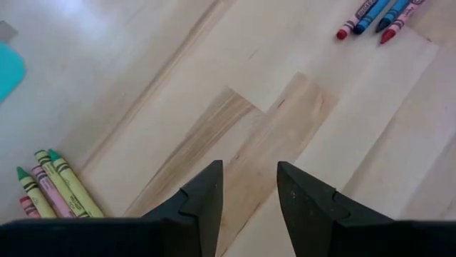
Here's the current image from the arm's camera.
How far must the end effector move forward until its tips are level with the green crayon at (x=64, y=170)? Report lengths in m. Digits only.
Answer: 0.075
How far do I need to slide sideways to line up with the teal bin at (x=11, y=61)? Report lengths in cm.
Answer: left: 21.4
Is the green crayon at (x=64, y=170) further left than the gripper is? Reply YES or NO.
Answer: YES
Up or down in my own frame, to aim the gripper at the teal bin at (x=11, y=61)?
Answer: up
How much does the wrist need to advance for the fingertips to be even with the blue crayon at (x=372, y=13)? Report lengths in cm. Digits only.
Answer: 12.9
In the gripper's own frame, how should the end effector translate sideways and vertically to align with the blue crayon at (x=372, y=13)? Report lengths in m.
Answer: right: 0.116; up: 0.084
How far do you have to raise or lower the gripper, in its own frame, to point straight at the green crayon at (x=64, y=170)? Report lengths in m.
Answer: down: 0.043
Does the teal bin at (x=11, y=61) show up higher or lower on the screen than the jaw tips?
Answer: higher
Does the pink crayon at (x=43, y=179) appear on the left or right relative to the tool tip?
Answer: left
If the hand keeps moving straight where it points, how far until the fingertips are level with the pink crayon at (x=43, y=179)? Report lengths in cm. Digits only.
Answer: 7.2
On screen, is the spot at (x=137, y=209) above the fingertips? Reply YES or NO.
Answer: NO
